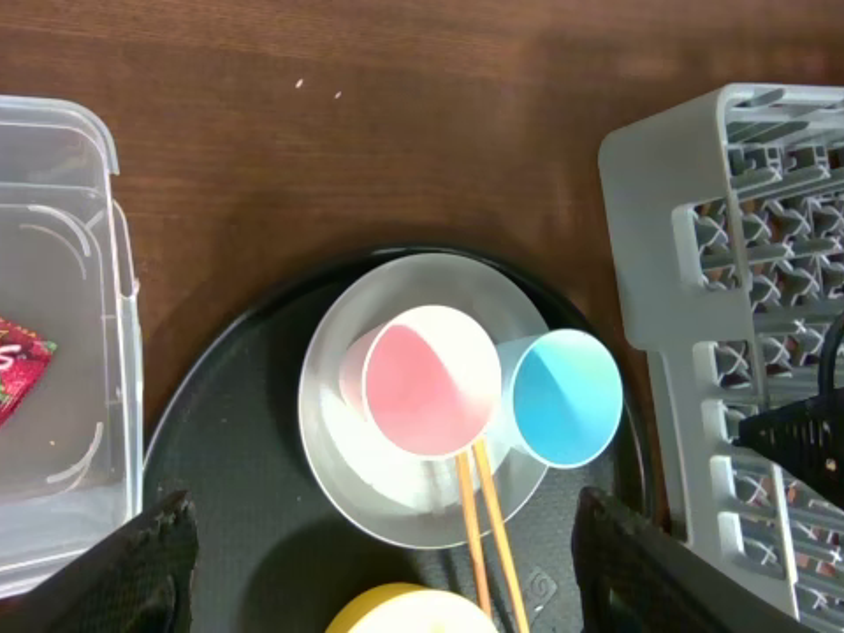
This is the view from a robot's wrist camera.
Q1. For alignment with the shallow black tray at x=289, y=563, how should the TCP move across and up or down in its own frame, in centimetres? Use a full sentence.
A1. To line the gripper up with the shallow black tray at x=289, y=563 in its own frame, it should move 6.0 centimetres to the left and 21.2 centimetres down.

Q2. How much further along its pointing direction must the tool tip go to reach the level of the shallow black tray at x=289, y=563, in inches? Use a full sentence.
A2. The axial distance from the jaws to the shallow black tray at x=289, y=563 is 6.8 inches.

